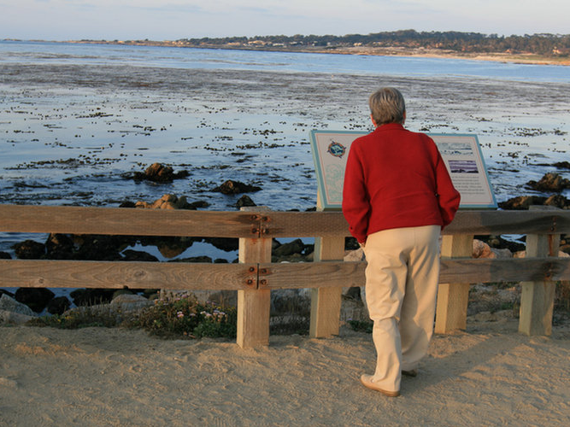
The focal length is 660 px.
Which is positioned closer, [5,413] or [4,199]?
[5,413]

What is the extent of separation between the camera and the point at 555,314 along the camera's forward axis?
710 cm

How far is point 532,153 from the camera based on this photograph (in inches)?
937

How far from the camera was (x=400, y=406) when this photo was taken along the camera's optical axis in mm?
4378

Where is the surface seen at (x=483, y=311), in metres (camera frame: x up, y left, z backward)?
(-1.17, -2.37, -7.86)

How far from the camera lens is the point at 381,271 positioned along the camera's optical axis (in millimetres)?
4310

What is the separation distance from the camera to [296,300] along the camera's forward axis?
8.15m

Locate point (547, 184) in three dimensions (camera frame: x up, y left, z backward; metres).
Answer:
(0.80, -7.35, -18.37)

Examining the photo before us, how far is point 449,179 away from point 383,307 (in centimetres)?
95

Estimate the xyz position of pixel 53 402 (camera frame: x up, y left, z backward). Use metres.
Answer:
(-1.19, 1.46, -4.19)

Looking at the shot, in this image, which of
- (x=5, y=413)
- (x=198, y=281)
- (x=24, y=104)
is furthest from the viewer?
(x=24, y=104)

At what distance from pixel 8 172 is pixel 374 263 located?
51.9ft

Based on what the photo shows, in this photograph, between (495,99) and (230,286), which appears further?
(495,99)

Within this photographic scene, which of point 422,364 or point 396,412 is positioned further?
point 422,364

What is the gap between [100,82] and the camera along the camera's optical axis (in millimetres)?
45761

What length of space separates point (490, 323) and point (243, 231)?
3.22 m

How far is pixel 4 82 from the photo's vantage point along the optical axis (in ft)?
138

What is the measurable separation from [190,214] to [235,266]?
53 centimetres

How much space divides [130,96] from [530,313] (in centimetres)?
3416

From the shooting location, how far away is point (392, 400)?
4.45 m

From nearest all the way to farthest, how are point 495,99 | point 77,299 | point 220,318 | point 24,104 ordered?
1. point 220,318
2. point 77,299
3. point 24,104
4. point 495,99

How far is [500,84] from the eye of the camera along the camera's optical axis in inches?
2443

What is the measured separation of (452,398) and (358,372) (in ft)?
2.38
